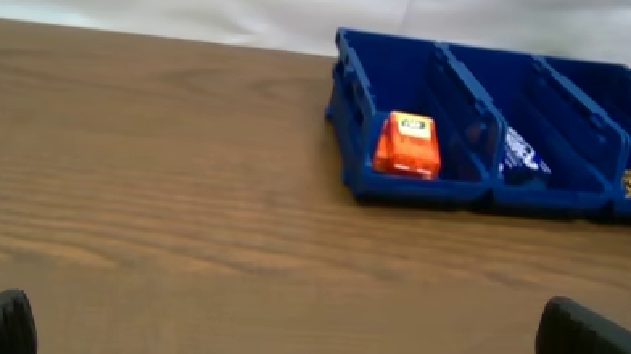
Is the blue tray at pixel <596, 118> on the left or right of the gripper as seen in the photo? right
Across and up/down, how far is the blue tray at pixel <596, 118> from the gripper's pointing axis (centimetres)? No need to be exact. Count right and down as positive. 23, 9
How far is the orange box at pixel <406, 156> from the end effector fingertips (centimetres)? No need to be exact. 31
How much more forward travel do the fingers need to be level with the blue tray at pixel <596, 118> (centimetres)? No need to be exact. 31
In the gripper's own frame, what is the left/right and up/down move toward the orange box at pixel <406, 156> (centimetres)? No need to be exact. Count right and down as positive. 8, 11
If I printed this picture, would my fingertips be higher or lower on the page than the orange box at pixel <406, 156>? lower
